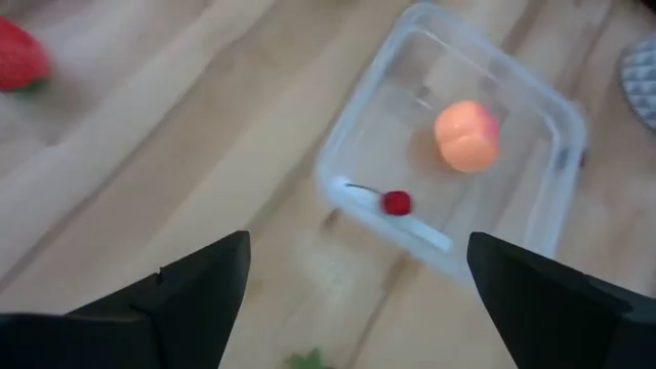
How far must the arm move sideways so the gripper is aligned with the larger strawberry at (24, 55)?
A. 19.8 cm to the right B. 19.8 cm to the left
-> B.
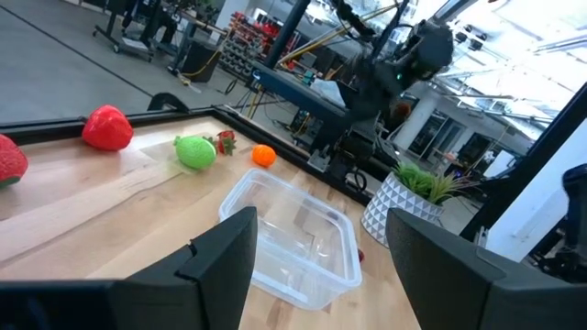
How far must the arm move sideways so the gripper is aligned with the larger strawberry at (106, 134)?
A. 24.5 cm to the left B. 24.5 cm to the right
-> A.
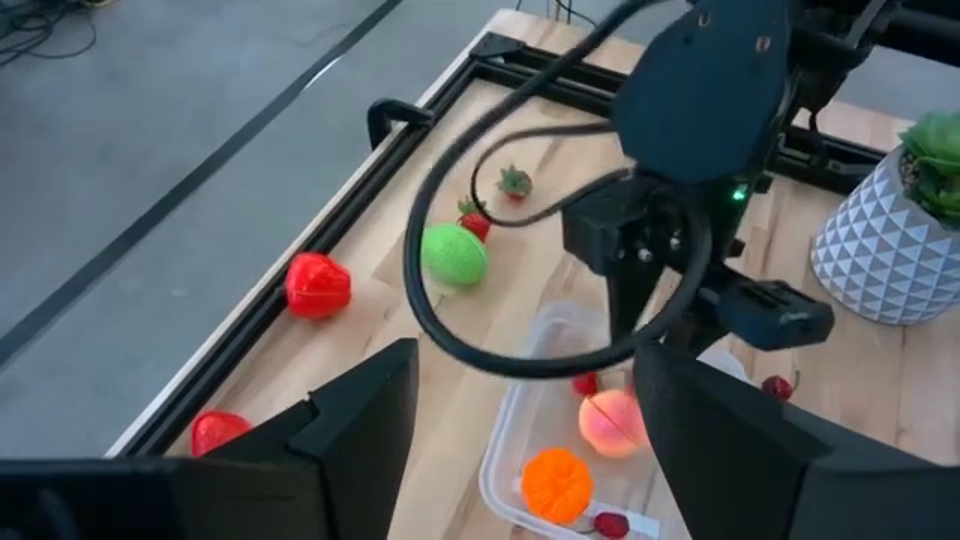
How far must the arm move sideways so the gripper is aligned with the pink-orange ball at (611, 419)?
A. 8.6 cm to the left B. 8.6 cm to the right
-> B.
